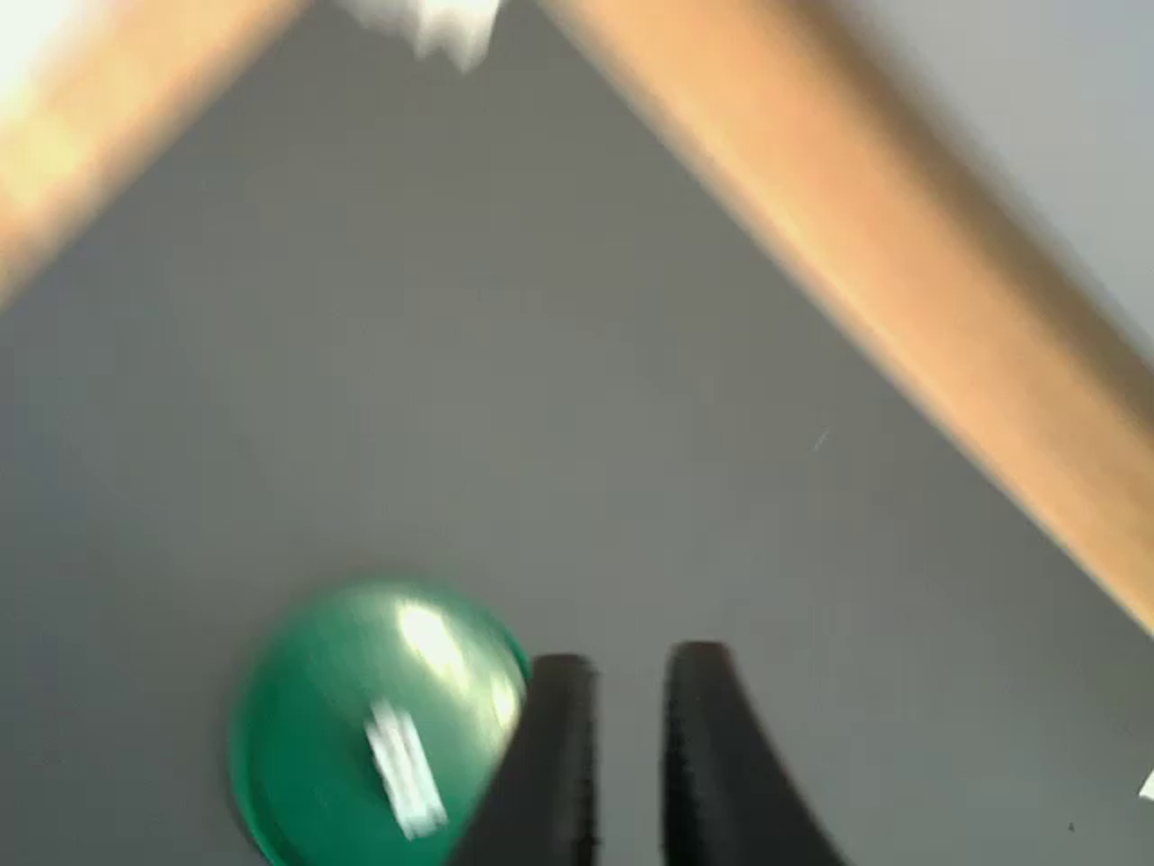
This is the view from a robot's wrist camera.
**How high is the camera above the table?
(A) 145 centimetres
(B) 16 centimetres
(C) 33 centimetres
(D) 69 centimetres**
C

